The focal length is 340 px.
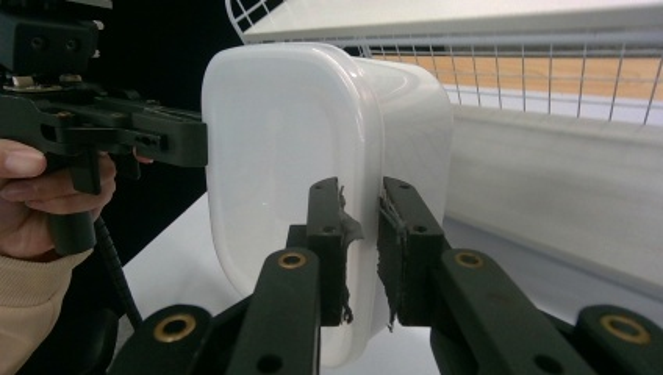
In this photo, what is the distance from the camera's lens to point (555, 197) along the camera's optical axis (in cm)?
29.3

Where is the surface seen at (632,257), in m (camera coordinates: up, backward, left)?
(-0.050, -0.240, -0.214)

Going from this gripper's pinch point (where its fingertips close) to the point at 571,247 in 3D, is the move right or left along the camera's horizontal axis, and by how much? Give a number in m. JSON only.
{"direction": "right", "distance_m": 0.177}

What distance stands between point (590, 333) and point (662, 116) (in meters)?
0.384

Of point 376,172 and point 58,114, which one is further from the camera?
point 58,114

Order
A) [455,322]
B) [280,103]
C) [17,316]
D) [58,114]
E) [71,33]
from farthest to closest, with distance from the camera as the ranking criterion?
[17,316], [71,33], [58,114], [280,103], [455,322]

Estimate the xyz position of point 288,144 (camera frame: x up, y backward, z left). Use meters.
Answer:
(0.016, -0.131, 0.016)

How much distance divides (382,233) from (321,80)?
0.161 feet

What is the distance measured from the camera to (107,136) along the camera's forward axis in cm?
17.7

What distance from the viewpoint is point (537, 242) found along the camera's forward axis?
0.275 m

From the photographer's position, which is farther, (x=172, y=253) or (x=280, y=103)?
(x=172, y=253)

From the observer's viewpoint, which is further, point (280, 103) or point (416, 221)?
point (280, 103)

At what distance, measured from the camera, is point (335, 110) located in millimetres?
101

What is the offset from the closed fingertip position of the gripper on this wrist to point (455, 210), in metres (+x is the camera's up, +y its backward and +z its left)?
(-0.016, -0.213, -0.111)

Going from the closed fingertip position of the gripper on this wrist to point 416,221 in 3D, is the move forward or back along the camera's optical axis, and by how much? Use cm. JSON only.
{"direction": "back", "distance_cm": 3.7}

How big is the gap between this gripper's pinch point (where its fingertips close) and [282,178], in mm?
43

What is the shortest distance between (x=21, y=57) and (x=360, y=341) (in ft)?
0.772

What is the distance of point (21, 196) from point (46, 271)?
0.270 ft

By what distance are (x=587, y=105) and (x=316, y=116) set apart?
376 mm

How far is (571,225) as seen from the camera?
0.272m

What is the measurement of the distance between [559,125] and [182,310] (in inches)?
15.69

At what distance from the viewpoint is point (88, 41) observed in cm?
20.7

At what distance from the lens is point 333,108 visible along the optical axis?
3.97 inches

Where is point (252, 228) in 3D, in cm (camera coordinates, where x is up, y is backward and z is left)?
(-2.1, -17.3, 4.0)

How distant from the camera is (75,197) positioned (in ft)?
0.724

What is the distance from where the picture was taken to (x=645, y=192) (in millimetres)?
267

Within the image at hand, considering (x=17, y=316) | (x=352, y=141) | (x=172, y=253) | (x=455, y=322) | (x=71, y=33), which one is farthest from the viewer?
(x=172, y=253)
